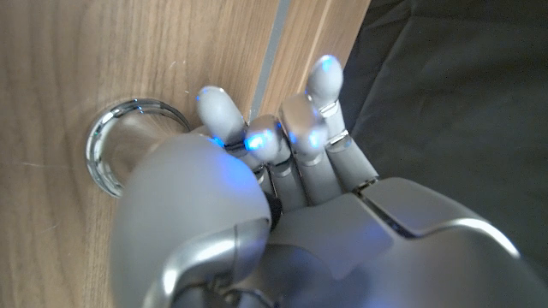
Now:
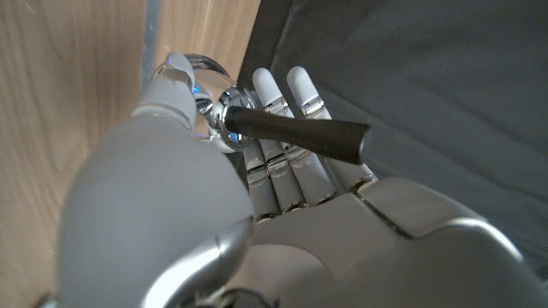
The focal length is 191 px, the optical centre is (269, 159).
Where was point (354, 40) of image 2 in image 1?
[437, 148]
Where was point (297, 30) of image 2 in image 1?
[365, 137]
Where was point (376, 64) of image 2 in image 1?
[473, 174]
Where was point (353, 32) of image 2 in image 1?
[434, 141]
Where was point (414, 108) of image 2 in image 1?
out of view
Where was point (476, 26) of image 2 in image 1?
out of view
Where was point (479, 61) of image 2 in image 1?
out of view
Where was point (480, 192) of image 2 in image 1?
out of view
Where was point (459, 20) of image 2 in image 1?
out of view
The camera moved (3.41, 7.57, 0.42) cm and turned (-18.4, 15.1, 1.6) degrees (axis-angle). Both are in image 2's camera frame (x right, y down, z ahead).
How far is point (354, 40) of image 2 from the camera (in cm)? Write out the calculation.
In image 1: (437, 148)
Lens distortion: small, but non-square pixels can throw off triangulation
Estimated depth ~ 38.9 cm
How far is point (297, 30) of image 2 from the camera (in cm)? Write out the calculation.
In image 1: (365, 137)
Lens distortion: small, but non-square pixels can throw off triangulation
Estimated depth ~ 41.9 cm
